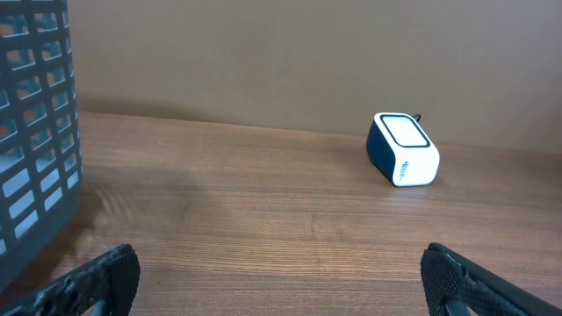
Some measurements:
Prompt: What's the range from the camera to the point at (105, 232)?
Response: 32.0 cm

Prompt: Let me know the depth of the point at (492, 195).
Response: 49.5 cm

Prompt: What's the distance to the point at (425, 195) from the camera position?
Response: 46.8 cm

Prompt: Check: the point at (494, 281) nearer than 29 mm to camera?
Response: No

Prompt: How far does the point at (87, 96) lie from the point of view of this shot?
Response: 58.4 cm

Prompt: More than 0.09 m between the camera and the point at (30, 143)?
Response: Yes

